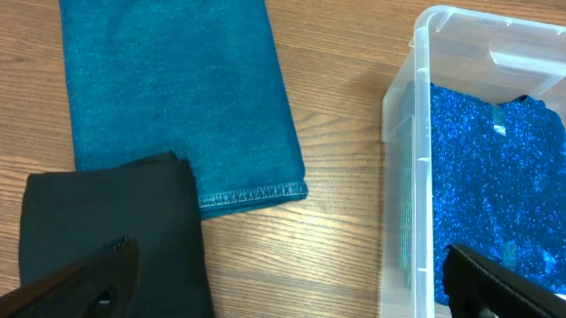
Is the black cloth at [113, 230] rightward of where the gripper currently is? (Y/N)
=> N
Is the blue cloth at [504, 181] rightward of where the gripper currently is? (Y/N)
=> Y
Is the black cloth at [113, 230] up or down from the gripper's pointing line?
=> Down
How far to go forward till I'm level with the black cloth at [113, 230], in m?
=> Approximately 0.131 metres
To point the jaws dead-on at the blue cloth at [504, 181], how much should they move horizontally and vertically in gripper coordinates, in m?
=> 0.228 metres right and 0.112 metres down
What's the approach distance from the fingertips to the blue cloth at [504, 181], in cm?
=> Approximately 21.3 centimetres
